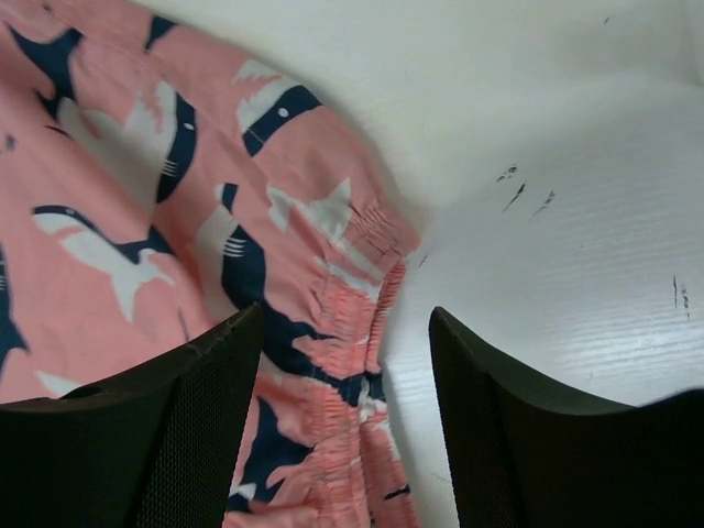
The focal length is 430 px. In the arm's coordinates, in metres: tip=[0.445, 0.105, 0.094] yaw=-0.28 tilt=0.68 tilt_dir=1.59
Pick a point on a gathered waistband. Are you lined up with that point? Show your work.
Gathered waistband: at (354, 264)
Spot straight below the gripper: (374, 280)
Gap right in the image ≈ -0.008 m
Gap up in the image ≈ 0.007 m
Image right, in the arm's axes = (cos(yaw), sin(yaw)) = (cos(-0.28), sin(-0.28)) = (0.961, -0.276)
Image up, in the arm's axes = (-sin(yaw), cos(yaw)) = (0.276, 0.961)
Move = gap right * image right + gap up * image up = -0.008 * (0.961, -0.276) + 0.007 * (0.276, 0.961) = (-0.006, 0.009) m
Goal = tip + move = (0.445, 0.105) + (-0.006, 0.009) = (0.439, 0.114) m
Distance to move = sqrt((-0.006)^2 + 0.009^2) = 0.011 m
Lined up (within 0.02 m)? 0.011 < 0.02, so yes
